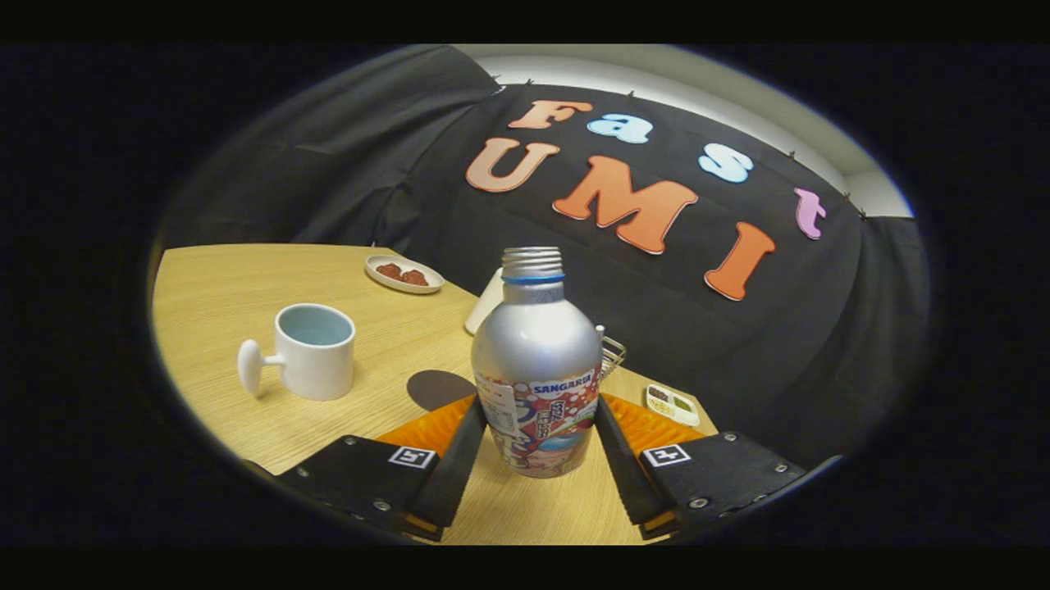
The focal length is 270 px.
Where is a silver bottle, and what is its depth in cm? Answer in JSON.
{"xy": [537, 338], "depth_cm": 10.5}
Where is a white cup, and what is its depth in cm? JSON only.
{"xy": [315, 330], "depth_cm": 19.9}
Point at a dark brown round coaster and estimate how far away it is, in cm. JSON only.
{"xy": [439, 388], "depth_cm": 31.3}
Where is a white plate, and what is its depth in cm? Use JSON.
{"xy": [377, 260], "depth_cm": 58.7}
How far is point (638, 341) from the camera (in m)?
0.77
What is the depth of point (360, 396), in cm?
22.0
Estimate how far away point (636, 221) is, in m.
0.72
